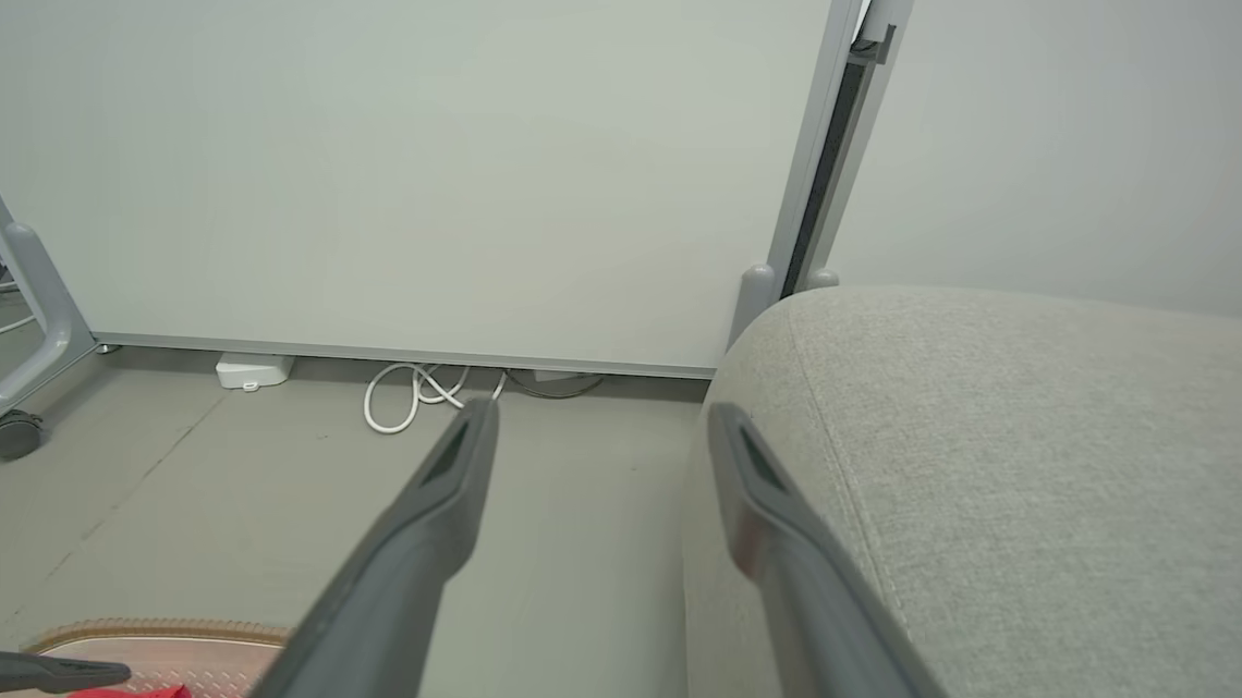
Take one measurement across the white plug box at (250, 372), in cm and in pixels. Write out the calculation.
Actual size ≈ 10.1 cm
Opposite edges: (216, 371), (288, 374)
Apparent size = sqrt((288 - 216)^2 + (374 - 371)^2) = 72 px
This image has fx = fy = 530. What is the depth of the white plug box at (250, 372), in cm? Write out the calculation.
Depth = focal length * actual size / apparent size = 530 * 10.1 / 72 = 74.3 cm
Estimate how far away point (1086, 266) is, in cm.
64.7
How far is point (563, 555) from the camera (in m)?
0.602
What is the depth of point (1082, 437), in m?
0.239
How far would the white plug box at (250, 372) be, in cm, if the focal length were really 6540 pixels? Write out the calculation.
Depth = focal length * actual size / apparent size = 6540 * 10.1 / 72 = 917.4 cm
